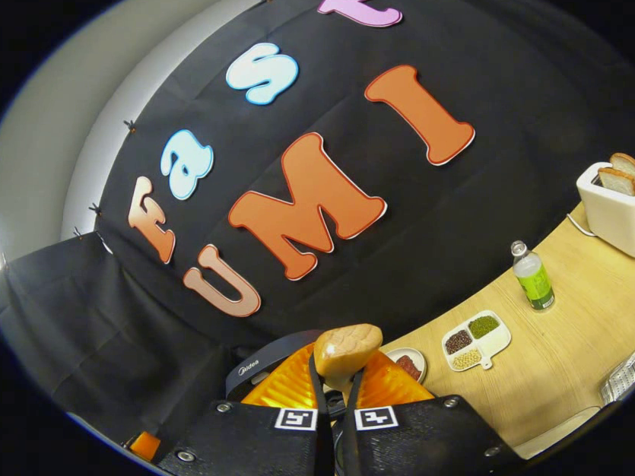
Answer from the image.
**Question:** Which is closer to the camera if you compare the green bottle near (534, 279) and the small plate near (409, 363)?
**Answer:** The green bottle.

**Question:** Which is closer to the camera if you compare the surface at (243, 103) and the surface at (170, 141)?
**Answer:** The surface at (243, 103).

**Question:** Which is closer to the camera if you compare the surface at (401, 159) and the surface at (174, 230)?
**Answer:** The surface at (401, 159).

